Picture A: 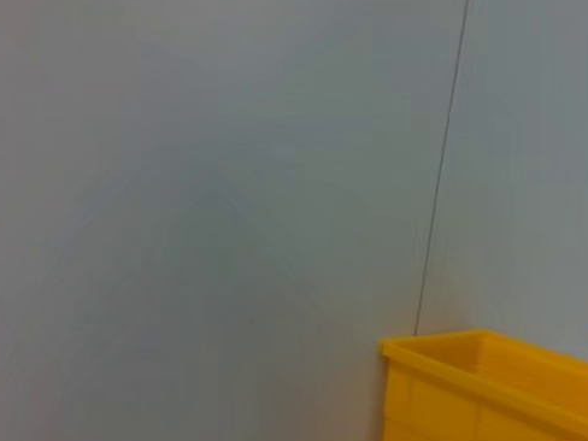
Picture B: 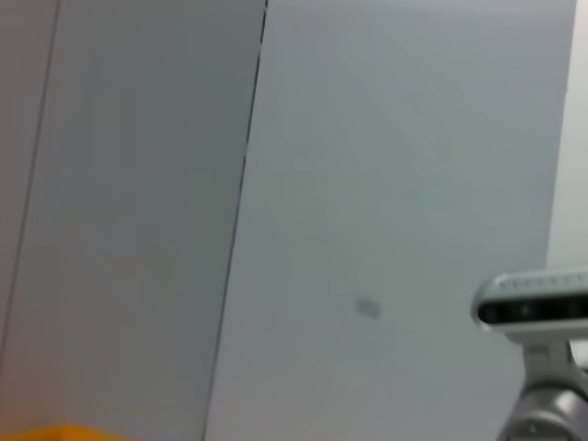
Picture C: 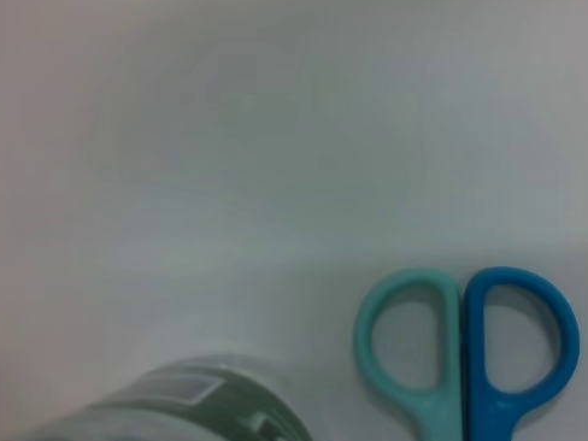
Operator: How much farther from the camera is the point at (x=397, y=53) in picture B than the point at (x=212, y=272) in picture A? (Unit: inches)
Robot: 19.7 in
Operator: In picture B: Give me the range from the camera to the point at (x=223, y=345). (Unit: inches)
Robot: 38.8 in
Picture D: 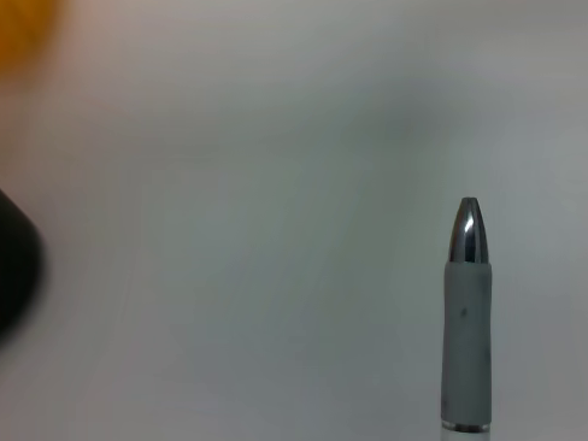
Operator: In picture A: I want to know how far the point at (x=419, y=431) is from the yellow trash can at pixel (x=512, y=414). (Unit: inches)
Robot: 3.5 in
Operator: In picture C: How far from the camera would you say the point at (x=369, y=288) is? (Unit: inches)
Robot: 7.4 in
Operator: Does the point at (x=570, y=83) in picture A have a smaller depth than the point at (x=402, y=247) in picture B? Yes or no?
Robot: Yes
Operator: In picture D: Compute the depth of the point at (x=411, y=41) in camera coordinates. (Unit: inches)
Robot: 14.3 in
